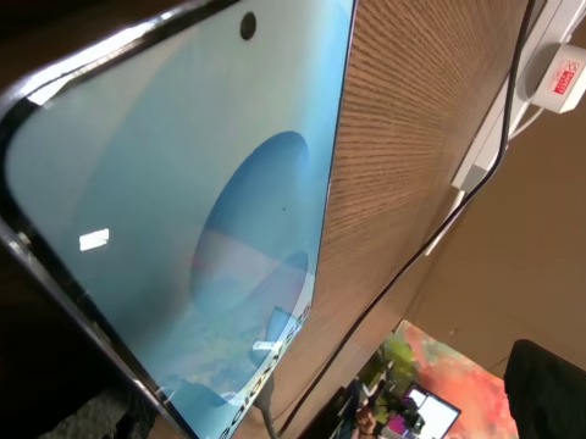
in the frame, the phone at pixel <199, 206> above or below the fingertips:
above
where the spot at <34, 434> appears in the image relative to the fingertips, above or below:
below
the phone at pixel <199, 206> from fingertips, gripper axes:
2.5 cm to the left, 4.1 cm up, 0.1 cm back
